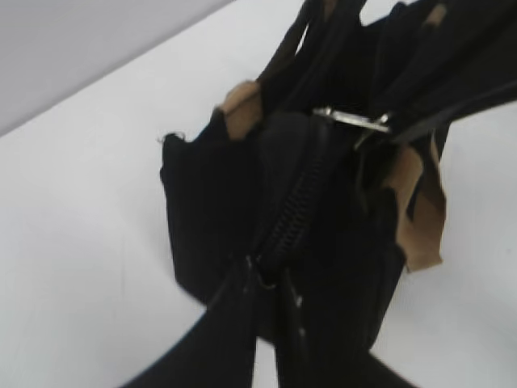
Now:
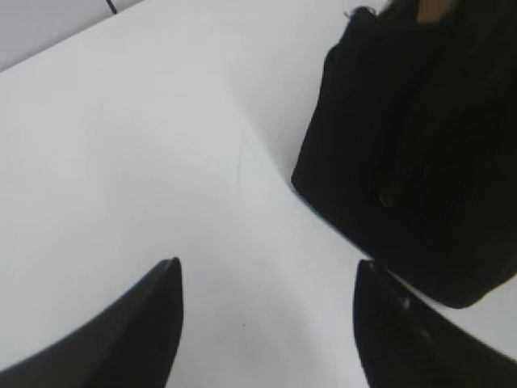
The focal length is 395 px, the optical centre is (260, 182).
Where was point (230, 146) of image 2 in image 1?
[112, 261]
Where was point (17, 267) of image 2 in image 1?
out of view
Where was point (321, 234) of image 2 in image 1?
hidden
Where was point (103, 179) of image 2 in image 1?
out of view
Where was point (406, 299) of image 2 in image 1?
on the gripper
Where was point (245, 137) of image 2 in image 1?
[127, 249]
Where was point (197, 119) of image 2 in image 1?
[75, 239]
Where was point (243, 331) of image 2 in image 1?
out of view
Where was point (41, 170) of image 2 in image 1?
out of view
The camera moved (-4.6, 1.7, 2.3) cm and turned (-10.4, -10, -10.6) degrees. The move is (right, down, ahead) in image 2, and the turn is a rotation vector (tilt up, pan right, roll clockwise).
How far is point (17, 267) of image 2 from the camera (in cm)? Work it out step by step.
Match in image 1: out of view, so can't triangulate
Depth by eye ≈ 35.0 cm
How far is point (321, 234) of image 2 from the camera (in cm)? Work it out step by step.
Match in image 1: hidden, so can't triangulate
Depth by eye ≈ 31.7 cm
